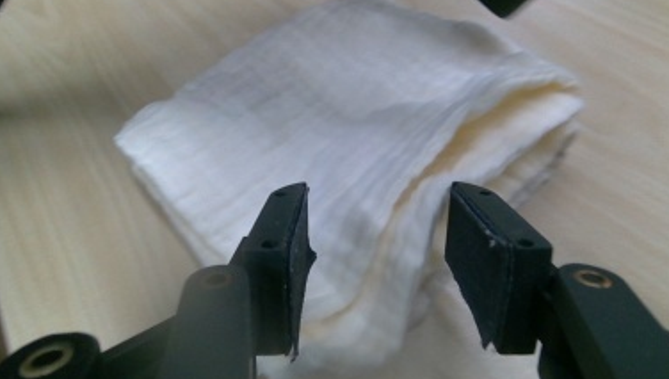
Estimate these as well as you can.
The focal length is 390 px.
Prompt: farther from camera: pixel (x=378, y=367) than pixel (x=646, y=219)? Reply YES or NO.
Response: NO

Prompt: Find the distance between pixel (x=98, y=161) and the camera.
Response: 19.2 centimetres

Prompt: What's the straight distance from pixel (x=98, y=161) over to pixel (x=378, y=367)?
Response: 16.7 centimetres

Prompt: Need depth of pixel (x=319, y=267) from the camera.
Response: 12.1 centimetres

Prompt: Quick one: depth of pixel (x=321, y=166)?
Response: 16.4 centimetres

